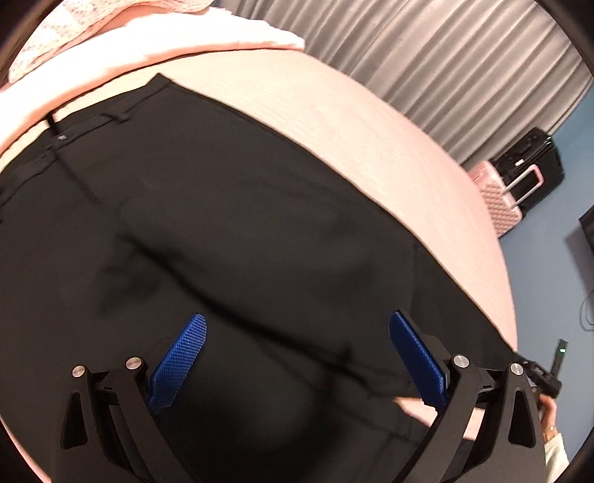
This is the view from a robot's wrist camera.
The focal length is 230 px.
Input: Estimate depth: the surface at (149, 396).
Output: 2.2 inches
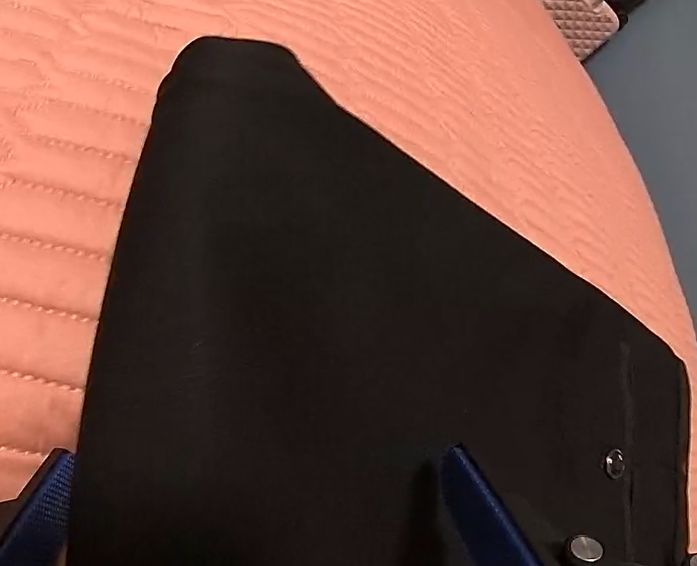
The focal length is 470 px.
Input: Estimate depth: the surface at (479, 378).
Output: 6.3 inches
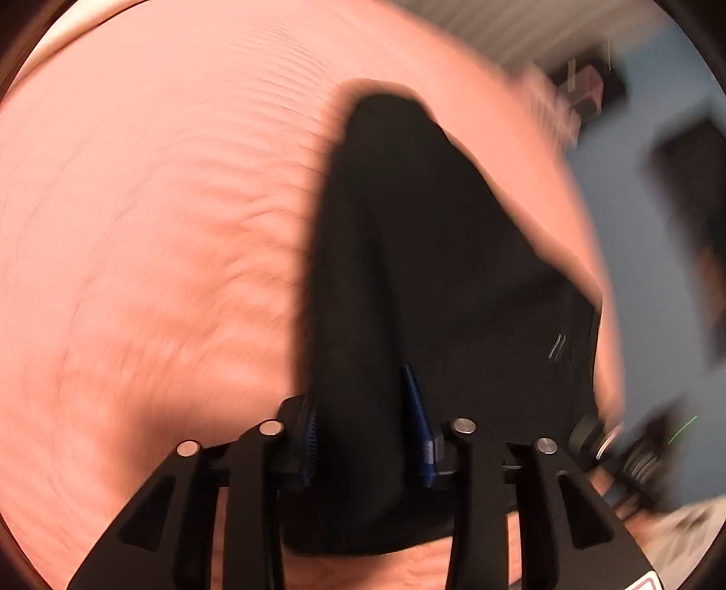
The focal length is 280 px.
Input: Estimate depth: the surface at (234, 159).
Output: 4.4 inches
